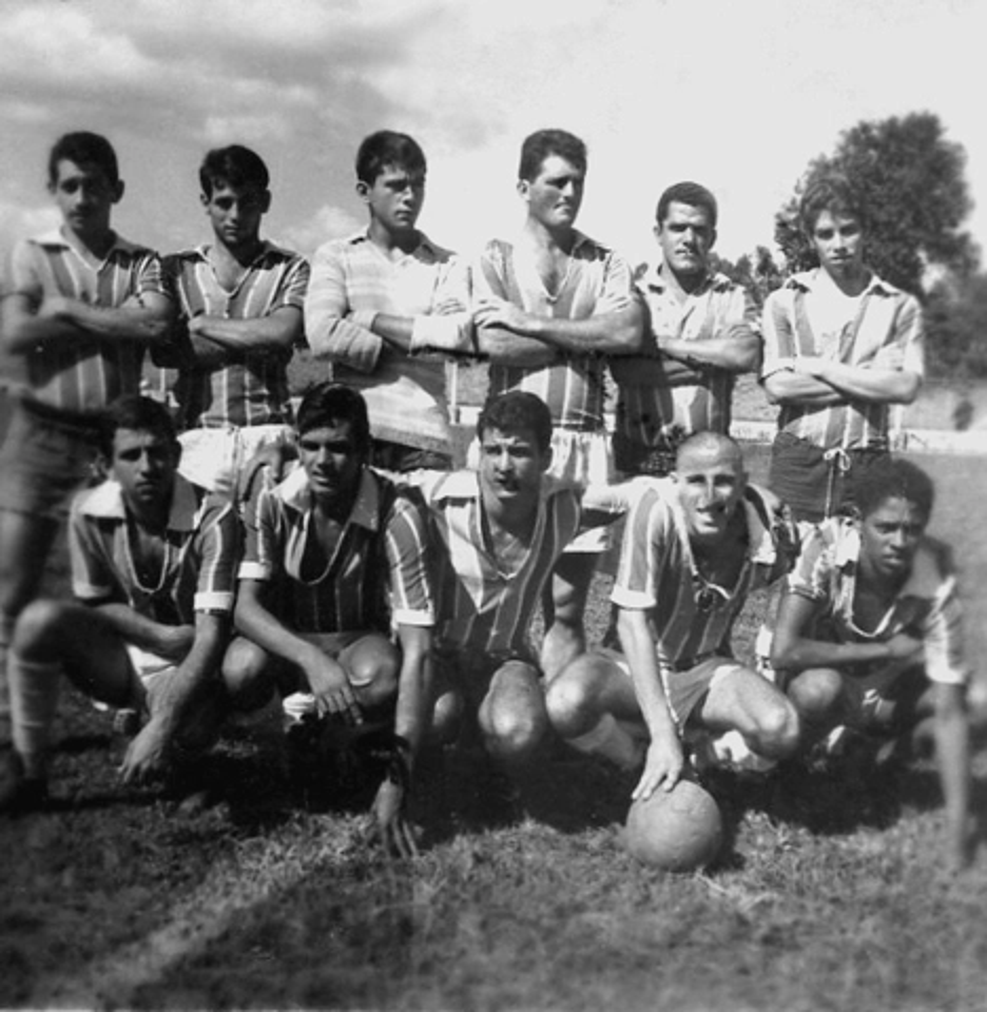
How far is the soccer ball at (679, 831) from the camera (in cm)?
325.6
